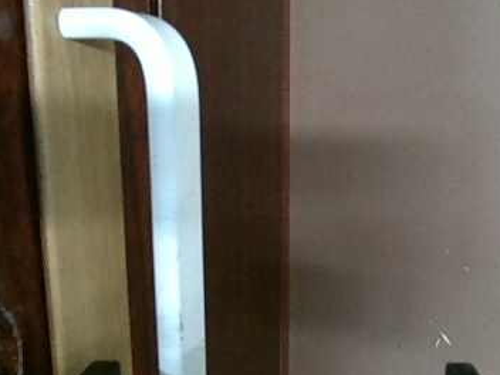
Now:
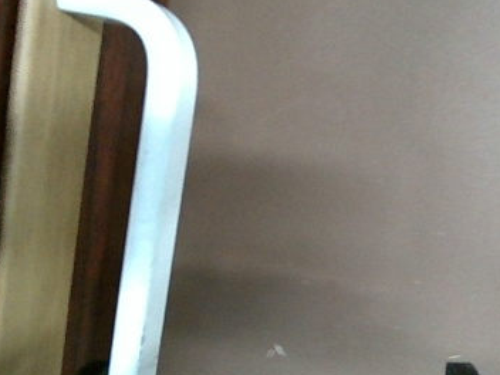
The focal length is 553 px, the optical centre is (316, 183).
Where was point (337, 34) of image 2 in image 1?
[474, 8]
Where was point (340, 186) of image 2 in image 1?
[494, 167]
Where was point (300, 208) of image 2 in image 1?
[453, 193]
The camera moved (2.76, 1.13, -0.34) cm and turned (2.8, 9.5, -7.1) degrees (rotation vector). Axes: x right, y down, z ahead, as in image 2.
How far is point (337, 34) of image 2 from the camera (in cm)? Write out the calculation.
Same point in image 1: (474, 8)
Lens distortion: small
With the camera's turn undone = (474, 8) rotated by (-2.8, -9.5, 7.1) degrees = (395, 57)
Disparity in x = 395 − 337 = 58 px
Pixels from centre = 395 − 316 = 79 px
Depth = (focal length × move right − pixels from centre × move ahead) / disparity = (553 × 2.76 − 79 × (-0.34)) / 58 = (1526.28 − (-26.86)) / 58 = 1553.14 / 58 = 26.8 cm
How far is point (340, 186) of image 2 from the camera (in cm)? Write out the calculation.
Same point in image 1: (494, 167)
Lens distortion: small
With the camera's turn undone = (494, 167) rotated by (-2.8, -9.5, 7.1) degrees = (396, 210)
Disparity in x = 396 − 340 = 56 px
Pixels from centre = 396 − 316 = 80 px
Depth = (focal length × move right − pixels from centre × move ahead) / disparity = (553 × 2.76 − 80 × (-0.34)) / 56 = (1526.28 − (-27.2)) / 56 = 1553.48 / 56 = 27.7 cm
